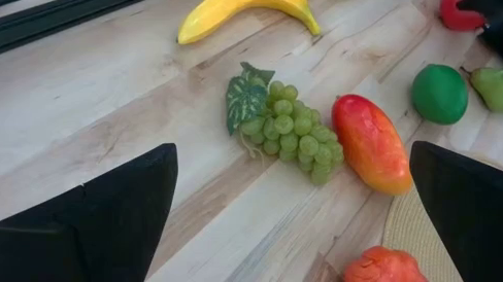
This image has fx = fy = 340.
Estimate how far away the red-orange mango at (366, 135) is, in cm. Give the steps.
Actual span ≈ 11.6 cm
Edges: (346, 95), (396, 195)
Span in pixels = √((396 - 346)² + (195 - 95)²) = 112 px
Distance = focal length · actual span / span in pixels = 340 · 11.6 / 112 = 35.2 cm
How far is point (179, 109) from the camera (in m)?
0.329
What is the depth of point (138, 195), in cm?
8.0
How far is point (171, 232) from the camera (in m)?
0.277
